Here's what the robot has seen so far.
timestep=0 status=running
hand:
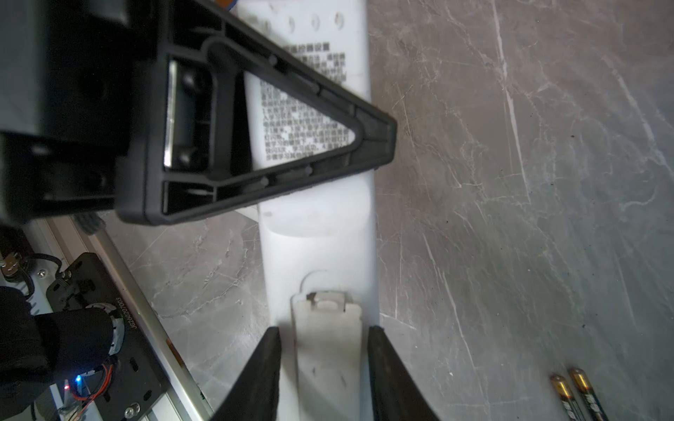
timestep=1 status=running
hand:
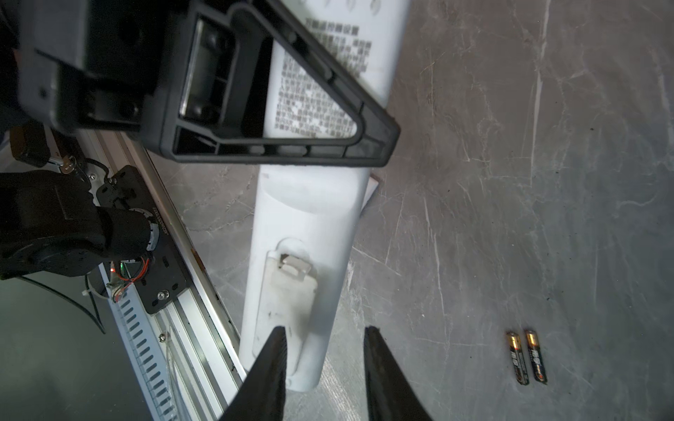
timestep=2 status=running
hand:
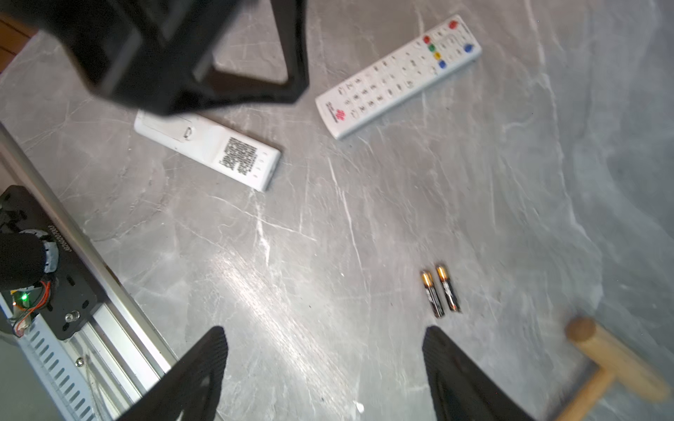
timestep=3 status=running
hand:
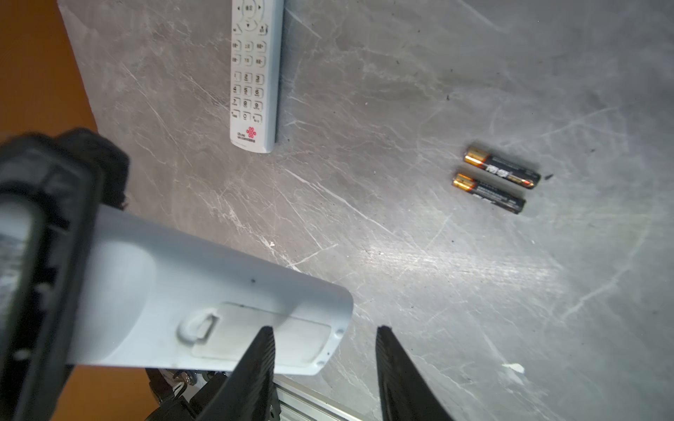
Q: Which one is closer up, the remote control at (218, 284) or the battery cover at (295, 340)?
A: the remote control
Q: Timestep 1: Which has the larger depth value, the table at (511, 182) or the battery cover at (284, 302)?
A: the table
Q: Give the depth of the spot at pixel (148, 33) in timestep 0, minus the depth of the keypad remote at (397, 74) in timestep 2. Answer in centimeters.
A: -19.2 cm
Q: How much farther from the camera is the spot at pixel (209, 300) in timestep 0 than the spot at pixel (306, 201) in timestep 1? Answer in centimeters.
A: 17.3 cm
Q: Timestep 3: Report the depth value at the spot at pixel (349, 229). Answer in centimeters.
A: 22.7 cm
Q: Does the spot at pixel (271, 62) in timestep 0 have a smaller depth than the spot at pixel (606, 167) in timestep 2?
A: yes
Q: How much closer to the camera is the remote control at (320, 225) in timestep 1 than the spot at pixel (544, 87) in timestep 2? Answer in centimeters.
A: 15.6 cm
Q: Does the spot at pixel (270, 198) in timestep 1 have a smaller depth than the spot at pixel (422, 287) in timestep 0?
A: yes
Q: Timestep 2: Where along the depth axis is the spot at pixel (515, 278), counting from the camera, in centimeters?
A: 24.3 cm
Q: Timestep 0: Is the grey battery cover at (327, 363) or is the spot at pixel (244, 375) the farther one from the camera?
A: the grey battery cover at (327, 363)
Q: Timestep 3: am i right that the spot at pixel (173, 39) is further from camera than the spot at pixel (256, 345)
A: yes
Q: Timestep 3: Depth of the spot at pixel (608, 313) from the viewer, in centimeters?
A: 14.9 cm
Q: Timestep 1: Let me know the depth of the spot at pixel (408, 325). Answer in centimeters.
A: 26.6 cm
